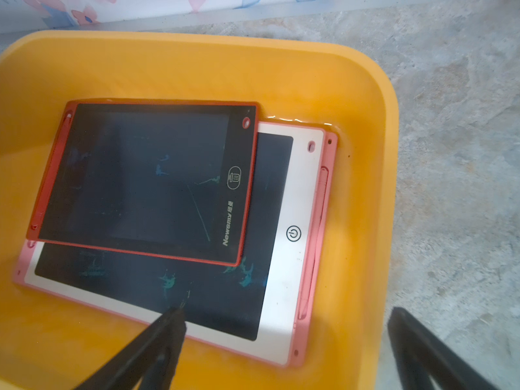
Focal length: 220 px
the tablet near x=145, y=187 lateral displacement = left: 141 mm
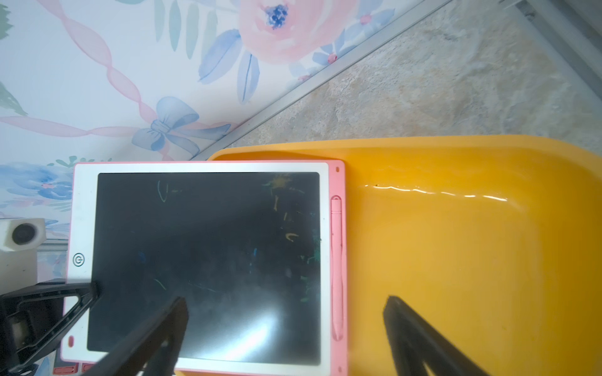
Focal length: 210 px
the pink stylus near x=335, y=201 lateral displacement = right: 40 mm
